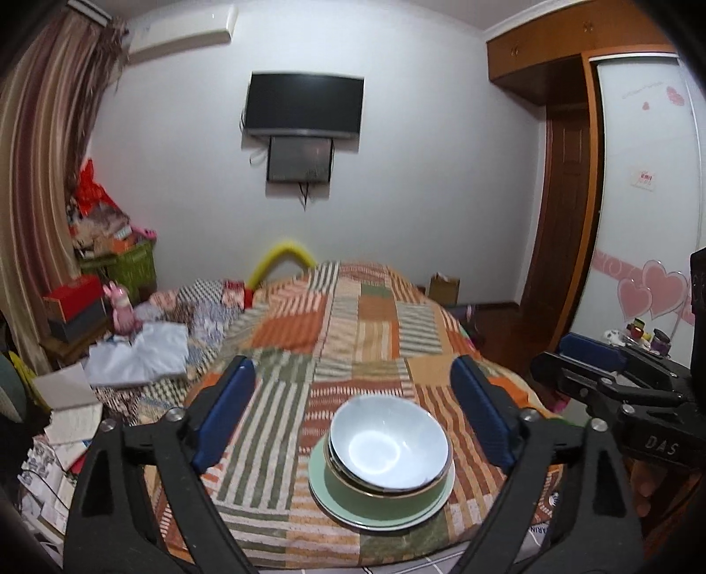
Along the viewing direction, how far away is the white bowl @ <388, 442>, in m? A rough figure will do. -> Looking through the camera, the white bowl @ <388, 442> is about 0.3 m away.
Between the bed @ <353, 318> and the green bowl @ <351, 494>, what's closest to the camera? -> Weighing the bed @ <353, 318> against the green bowl @ <351, 494> for camera distance, the nearer is the green bowl.
Which is closer to the camera if you compare the wall-mounted screen @ <305, 106> and the pale green plate @ <336, 508>? -> Comparing the wall-mounted screen @ <305, 106> with the pale green plate @ <336, 508>, the nearer to the camera is the pale green plate.
